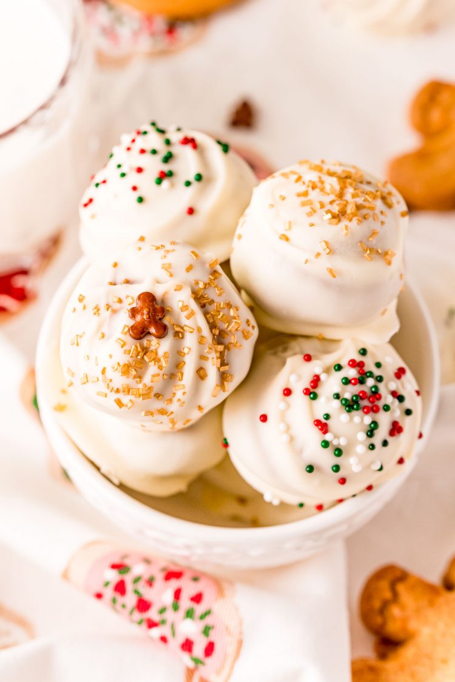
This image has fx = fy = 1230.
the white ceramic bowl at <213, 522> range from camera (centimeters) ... 32
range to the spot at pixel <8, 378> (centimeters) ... 36
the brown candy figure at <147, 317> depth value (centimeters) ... 26
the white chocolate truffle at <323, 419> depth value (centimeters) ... 28
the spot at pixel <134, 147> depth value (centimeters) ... 30
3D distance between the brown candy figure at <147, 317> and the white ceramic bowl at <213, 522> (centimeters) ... 7
